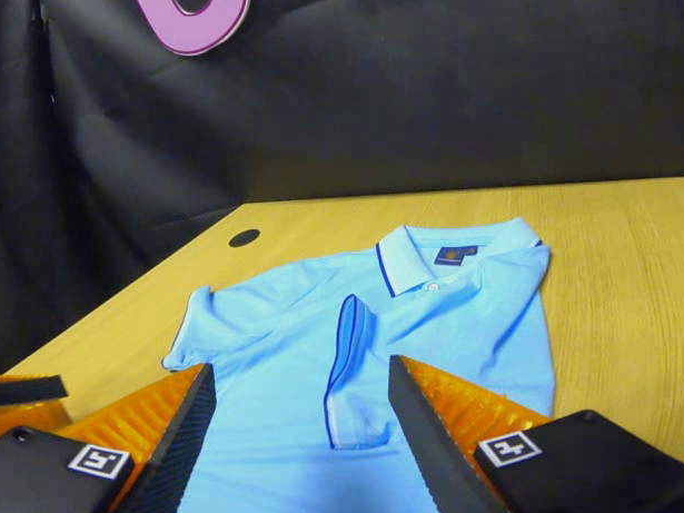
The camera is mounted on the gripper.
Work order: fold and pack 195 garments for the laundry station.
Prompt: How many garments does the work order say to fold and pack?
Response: 195 garments

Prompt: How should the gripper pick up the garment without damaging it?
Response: Pinch the fabric gently and lift slowly.

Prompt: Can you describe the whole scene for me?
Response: A light blue polo shirt lies partly folded on a wooden table, with one sleeve stretched out to the left and the other folded over the front. Black material hangs behind the table, with part of a pink and white shape at the top. Two orange and black gripper fingers with printed markers reach in from the bottom.

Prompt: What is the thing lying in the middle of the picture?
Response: It is a light blue polo shirt with dark blue trim.

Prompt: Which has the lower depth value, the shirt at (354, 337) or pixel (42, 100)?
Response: shirt at (354, 337)

